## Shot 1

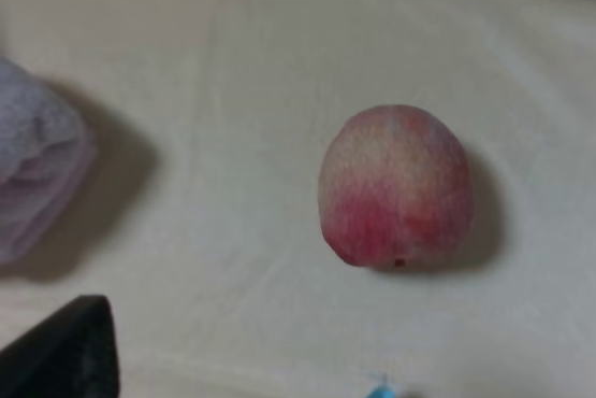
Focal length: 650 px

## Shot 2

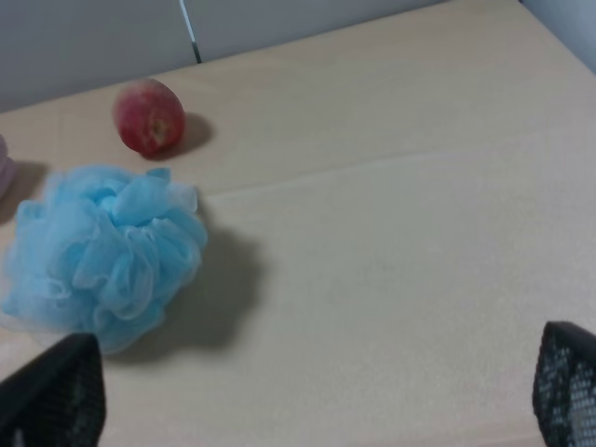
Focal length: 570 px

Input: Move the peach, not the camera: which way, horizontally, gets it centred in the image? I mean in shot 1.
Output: Left.
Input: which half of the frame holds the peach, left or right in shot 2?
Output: Left.
